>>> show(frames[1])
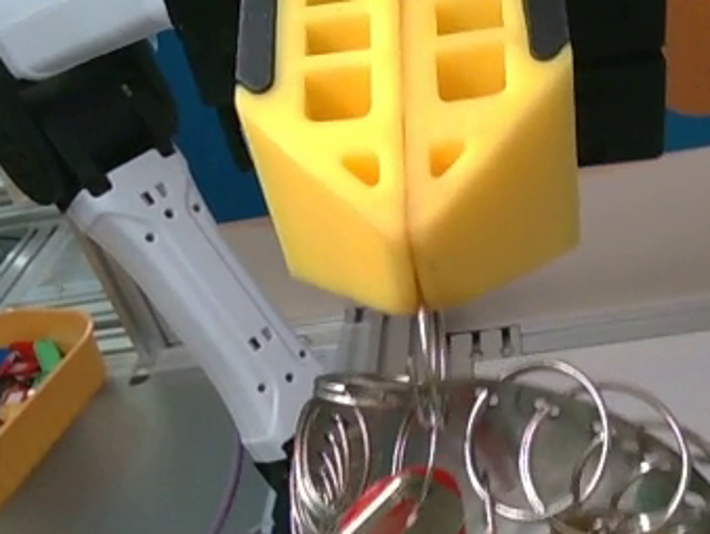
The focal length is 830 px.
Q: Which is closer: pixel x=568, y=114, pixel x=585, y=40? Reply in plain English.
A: Between pixel x=568, y=114 and pixel x=585, y=40, the one more in the foreground is pixel x=568, y=114.
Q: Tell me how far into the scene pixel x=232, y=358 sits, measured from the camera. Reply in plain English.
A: The z-distance from the camera to pixel x=232, y=358 is 50 centimetres.
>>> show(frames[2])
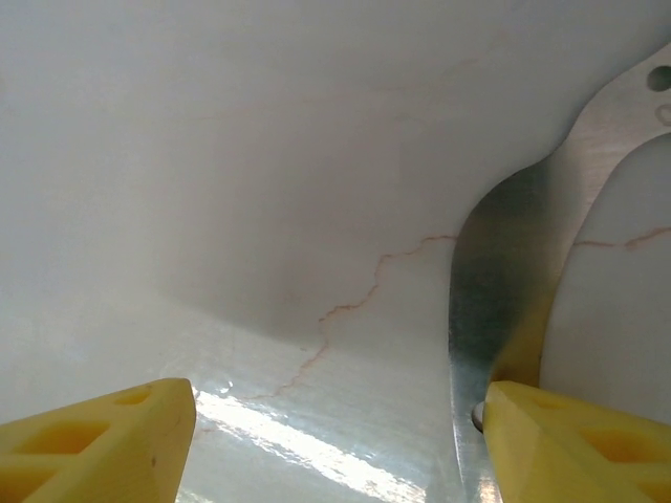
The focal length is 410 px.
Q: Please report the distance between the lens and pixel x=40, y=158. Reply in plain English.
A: From the lens, pixel x=40, y=158 is about 12 centimetres away.
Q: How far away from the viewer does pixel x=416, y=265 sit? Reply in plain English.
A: The distance from the camera to pixel x=416, y=265 comes out to 9 centimetres.
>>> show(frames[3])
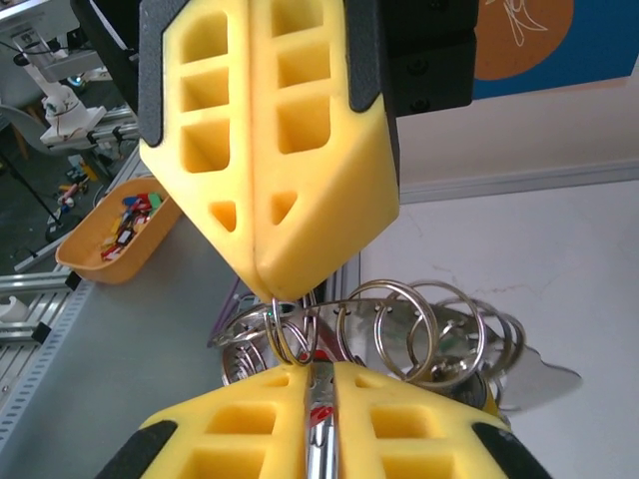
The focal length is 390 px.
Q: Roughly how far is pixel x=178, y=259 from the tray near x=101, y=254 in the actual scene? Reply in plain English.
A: The real-world distance between pixel x=178, y=259 and the tray near x=101, y=254 is approximately 18 centimetres.
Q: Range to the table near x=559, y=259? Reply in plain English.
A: Relative to the camera, the table near x=559, y=259 sits at a depth of 57 centimetres.
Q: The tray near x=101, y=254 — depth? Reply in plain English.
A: The tray near x=101, y=254 lies at roughly 78 centimetres from the camera.
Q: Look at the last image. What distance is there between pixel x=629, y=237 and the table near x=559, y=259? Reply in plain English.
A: The vector from pixel x=629, y=237 to the table near x=559, y=259 has a length of 11 centimetres.
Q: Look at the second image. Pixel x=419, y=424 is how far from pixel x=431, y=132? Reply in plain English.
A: As the crow flies, pixel x=431, y=132 to pixel x=419, y=424 is 7 centimetres.
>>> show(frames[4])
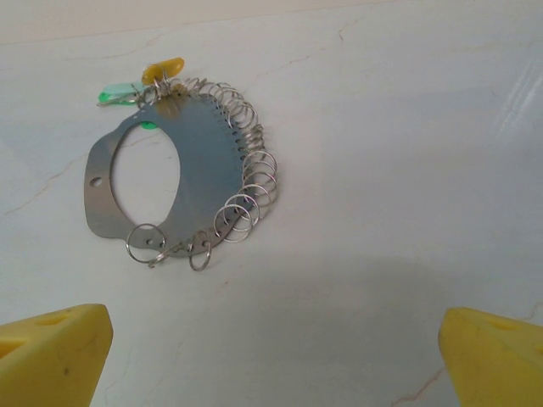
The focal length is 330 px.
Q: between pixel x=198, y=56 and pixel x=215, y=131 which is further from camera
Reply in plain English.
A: Between pixel x=215, y=131 and pixel x=198, y=56, the one that lies farther from the camera is pixel x=198, y=56.
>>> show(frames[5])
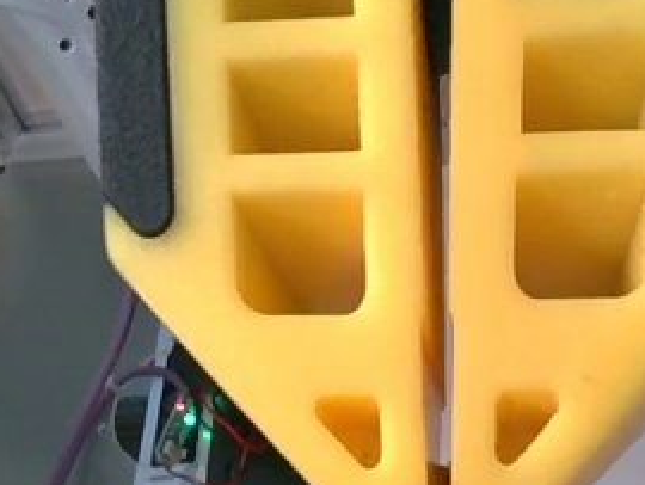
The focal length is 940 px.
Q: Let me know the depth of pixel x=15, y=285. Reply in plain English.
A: Relative to the camera, pixel x=15, y=285 sits at a depth of 74 centimetres.
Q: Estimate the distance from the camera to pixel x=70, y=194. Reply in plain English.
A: Pixel x=70, y=194 is at a depth of 79 centimetres.
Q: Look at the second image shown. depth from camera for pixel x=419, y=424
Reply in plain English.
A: From where the picture was taken, pixel x=419, y=424 is about 10 centimetres away.
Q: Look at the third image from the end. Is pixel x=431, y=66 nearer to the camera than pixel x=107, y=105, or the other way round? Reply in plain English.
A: Measured from the camera, the closer of pixel x=107, y=105 and pixel x=431, y=66 is pixel x=431, y=66.
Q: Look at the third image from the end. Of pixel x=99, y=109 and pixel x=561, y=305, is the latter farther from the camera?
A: no
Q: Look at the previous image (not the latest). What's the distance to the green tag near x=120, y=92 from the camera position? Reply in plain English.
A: Looking through the camera, the green tag near x=120, y=92 is about 31 centimetres away.
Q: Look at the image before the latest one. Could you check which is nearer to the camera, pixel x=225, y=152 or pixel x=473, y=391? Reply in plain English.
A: Comparing pixel x=225, y=152 with pixel x=473, y=391, the nearer to the camera is pixel x=473, y=391.
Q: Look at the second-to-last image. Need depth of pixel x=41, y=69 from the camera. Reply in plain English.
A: The distance from the camera to pixel x=41, y=69 comes out to 37 centimetres.
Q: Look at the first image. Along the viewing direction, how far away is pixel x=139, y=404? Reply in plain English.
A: Pixel x=139, y=404 appears at a camera distance of 82 centimetres.
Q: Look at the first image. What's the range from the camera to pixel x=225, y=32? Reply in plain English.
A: The camera sees pixel x=225, y=32 at a depth of 17 centimetres.
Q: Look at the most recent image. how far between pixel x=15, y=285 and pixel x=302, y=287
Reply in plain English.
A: The straight-line distance between pixel x=15, y=285 and pixel x=302, y=287 is 69 centimetres.
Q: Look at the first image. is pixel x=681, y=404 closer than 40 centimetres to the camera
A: no
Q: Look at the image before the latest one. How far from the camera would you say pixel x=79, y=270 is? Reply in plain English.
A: By my estimate, pixel x=79, y=270 is 19 centimetres from the camera.
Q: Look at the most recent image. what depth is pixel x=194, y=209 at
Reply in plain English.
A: The range from the camera to pixel x=194, y=209 is 8 centimetres.
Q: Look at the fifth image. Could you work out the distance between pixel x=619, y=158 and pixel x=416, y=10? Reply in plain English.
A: The estimated distance from pixel x=416, y=10 to pixel x=619, y=158 is 2 centimetres.
